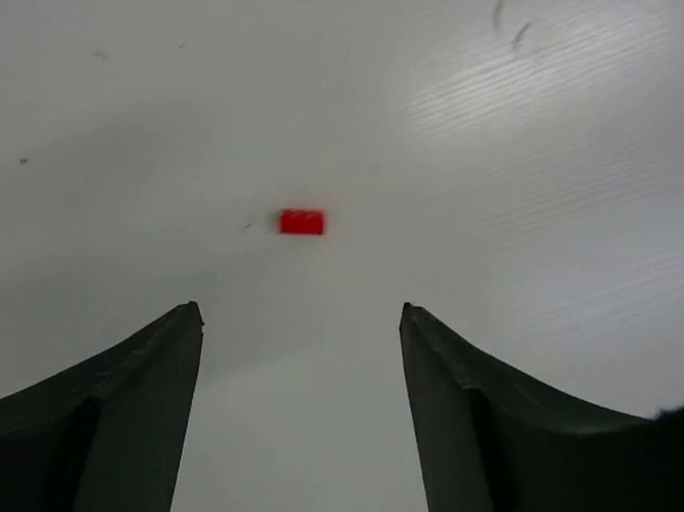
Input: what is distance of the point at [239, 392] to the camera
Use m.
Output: 0.31
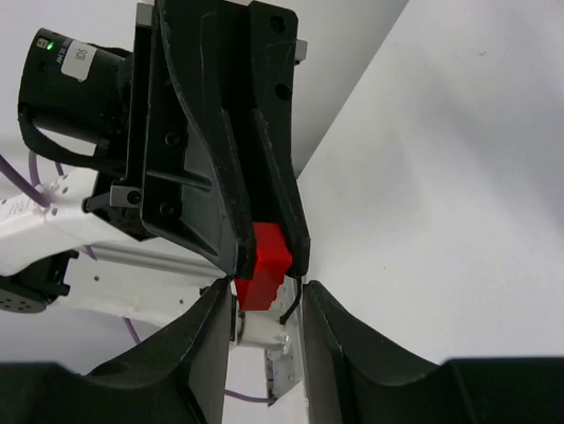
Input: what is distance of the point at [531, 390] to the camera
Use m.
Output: 0.03
